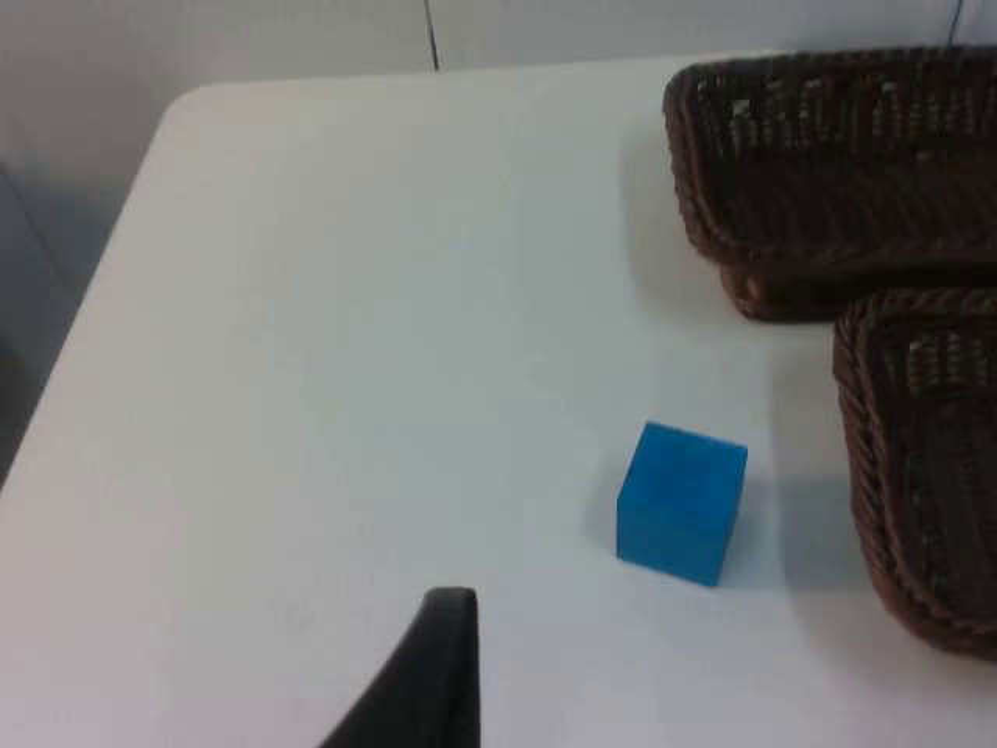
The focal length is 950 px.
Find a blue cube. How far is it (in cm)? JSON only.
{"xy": [681, 502], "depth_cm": 42.1}
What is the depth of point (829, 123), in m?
0.615
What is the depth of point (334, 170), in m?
0.680
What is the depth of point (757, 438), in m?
0.500
